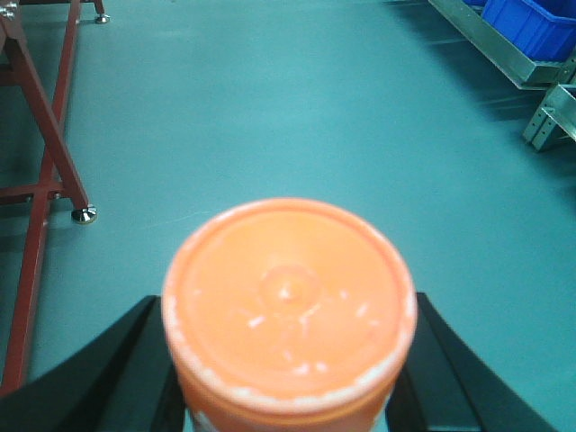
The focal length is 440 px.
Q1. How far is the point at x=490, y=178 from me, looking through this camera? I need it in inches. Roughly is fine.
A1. 65in

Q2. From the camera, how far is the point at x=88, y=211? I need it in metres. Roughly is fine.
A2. 1.47m

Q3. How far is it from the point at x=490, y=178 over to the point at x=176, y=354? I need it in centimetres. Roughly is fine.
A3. 176cm

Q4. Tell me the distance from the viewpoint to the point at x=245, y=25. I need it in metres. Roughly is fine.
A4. 2.38m

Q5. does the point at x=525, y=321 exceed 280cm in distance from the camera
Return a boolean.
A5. false

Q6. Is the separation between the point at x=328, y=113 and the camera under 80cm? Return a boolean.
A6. false

